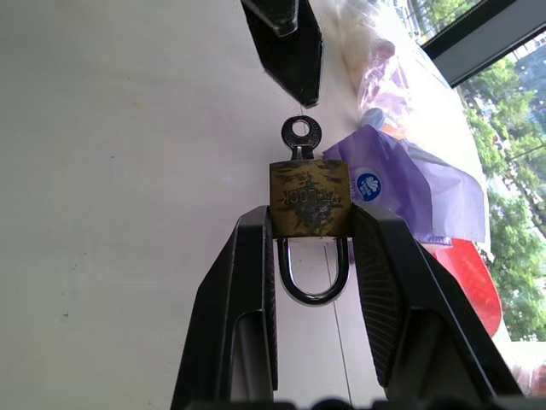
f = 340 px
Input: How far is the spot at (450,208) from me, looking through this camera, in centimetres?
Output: Roughly 26.9 centimetres.
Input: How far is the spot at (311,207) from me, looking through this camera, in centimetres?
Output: Roughly 9.9 centimetres.
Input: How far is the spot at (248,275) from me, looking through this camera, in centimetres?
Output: Roughly 6.8 centimetres.
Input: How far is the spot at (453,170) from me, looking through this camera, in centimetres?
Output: Roughly 27.1 centimetres.
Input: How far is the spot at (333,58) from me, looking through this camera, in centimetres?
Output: Roughly 42.2 centimetres.
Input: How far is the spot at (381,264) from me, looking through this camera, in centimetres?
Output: Roughly 7.1 centimetres.
